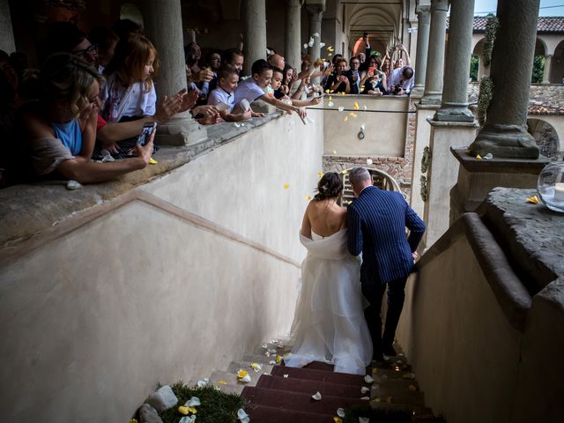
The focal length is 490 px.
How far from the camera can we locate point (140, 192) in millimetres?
2514

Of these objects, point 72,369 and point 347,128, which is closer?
point 72,369

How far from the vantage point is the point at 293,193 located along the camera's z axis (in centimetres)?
828

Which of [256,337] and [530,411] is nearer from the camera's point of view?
[530,411]

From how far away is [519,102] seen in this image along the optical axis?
4336mm

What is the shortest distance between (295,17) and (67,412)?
908cm

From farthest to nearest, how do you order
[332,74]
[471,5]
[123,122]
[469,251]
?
[332,74] > [471,5] > [123,122] > [469,251]

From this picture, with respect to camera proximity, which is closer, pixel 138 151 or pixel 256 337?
pixel 138 151

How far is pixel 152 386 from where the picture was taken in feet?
8.75

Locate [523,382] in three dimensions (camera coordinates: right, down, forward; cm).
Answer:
(74, 53, 150)

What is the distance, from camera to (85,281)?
203 cm

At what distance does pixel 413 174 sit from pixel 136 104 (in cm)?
984

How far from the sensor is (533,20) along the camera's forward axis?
4.13 metres

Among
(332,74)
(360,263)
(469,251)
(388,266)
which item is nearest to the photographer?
(469,251)

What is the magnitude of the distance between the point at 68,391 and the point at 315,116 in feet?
32.8

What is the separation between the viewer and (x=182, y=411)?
101 inches

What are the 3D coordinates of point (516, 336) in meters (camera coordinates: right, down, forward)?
(0.76, 0.41, 1.59)

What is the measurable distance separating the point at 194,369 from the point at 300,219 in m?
6.43

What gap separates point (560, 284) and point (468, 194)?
10.8ft

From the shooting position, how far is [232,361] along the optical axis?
4008 millimetres

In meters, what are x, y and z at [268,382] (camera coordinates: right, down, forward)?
(-0.10, 1.27, 3.63)

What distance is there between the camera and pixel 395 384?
3535mm

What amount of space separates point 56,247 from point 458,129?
7.03m
